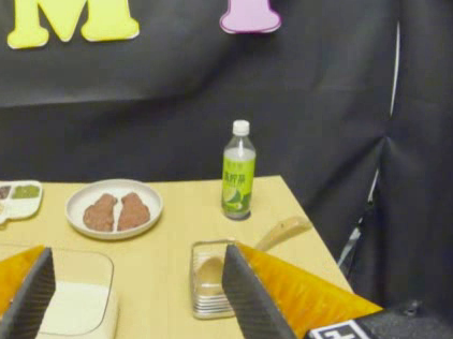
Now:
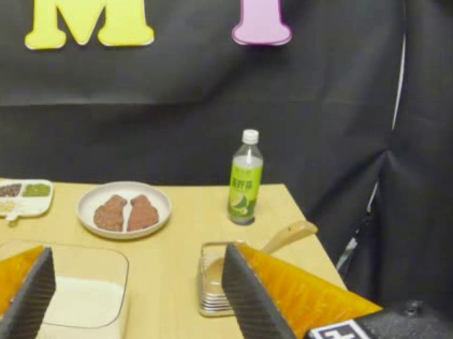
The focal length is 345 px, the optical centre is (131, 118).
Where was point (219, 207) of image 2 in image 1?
[212, 203]
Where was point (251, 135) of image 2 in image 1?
[242, 126]
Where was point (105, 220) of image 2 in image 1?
[95, 220]
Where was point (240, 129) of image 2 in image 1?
[231, 120]
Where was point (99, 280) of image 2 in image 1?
[87, 283]
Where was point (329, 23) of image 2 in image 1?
[319, 7]
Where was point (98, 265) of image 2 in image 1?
[86, 268]
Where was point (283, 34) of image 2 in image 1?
[273, 21]
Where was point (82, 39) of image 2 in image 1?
[65, 35]
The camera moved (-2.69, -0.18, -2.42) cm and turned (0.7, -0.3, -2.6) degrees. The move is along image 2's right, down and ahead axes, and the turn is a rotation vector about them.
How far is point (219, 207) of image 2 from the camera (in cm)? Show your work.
In image 1: (212, 203)
Lens distortion: too large to triangulate
Depth ~ 73.8 cm
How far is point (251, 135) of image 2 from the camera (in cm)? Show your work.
In image 1: (242, 126)
Lens distortion: too large to triangulate
Depth ~ 63.6 cm
